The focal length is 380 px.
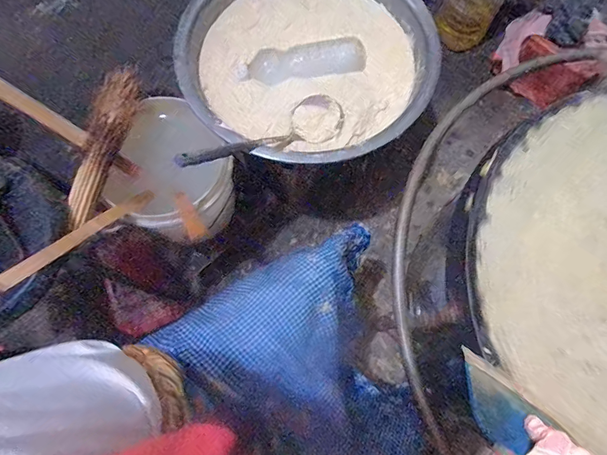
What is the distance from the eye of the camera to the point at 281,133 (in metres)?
0.80

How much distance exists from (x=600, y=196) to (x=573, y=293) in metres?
0.15

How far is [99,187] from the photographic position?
68.8 centimetres

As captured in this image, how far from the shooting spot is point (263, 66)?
83.6 cm

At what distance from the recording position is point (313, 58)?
842 mm

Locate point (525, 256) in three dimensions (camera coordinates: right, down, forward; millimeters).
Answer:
(298, 39, 515)

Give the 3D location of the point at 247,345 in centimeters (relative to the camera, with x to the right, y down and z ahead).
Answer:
(-8.0, 16.8, 54.2)

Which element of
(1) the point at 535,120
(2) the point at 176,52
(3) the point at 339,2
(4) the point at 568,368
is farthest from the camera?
(3) the point at 339,2

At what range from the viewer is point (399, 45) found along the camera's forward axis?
33.46 inches

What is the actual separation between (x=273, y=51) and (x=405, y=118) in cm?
32.9

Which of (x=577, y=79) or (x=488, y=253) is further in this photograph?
(x=577, y=79)

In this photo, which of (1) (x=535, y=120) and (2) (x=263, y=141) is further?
(2) (x=263, y=141)

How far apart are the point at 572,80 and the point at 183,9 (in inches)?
29.47

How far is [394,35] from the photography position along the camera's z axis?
85.6cm

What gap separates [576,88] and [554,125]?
3.76 inches

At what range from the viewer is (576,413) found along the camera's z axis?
1.480ft

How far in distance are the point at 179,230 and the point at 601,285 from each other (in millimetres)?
697

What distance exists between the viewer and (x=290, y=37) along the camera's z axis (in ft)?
2.79

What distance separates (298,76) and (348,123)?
160 millimetres

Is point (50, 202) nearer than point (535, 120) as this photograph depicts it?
No

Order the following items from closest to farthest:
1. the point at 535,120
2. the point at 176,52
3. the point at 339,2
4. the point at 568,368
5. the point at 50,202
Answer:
the point at 568,368
the point at 535,120
the point at 50,202
the point at 176,52
the point at 339,2

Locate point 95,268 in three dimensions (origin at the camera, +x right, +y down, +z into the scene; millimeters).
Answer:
(-364, 72, 668)

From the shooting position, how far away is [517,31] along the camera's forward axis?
109.3 centimetres
